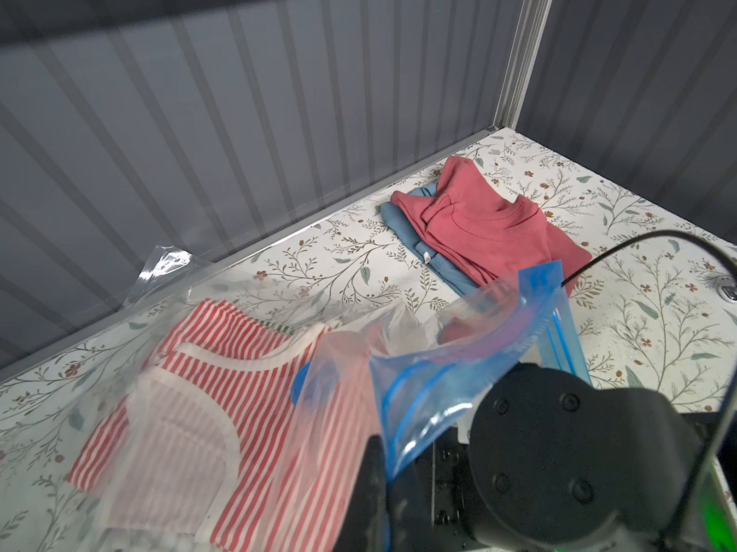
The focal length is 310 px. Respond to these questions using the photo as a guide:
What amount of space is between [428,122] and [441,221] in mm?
247

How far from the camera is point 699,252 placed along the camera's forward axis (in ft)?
1.43

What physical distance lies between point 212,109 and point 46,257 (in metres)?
0.25

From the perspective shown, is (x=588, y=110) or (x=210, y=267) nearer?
(x=210, y=267)

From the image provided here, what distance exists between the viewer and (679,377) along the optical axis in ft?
1.09

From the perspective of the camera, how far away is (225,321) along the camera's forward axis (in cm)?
38.9

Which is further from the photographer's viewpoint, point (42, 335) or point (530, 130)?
point (530, 130)

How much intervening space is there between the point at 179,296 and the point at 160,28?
29.3 cm

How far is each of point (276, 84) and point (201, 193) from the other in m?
0.17

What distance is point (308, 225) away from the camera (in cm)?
52.0

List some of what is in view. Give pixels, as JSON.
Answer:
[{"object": "blue zip strip", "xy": [493, 344]}]

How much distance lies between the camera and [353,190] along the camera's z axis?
58.6cm

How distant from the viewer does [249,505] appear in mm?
268

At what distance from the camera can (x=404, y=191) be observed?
22.01 inches

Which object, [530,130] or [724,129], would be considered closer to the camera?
[724,129]

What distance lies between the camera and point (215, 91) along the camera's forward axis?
0.37 m

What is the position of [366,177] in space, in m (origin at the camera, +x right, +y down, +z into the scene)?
(-0.001, -0.174, 0.586)

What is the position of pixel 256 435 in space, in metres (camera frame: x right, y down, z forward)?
(-0.107, 0.145, 0.307)
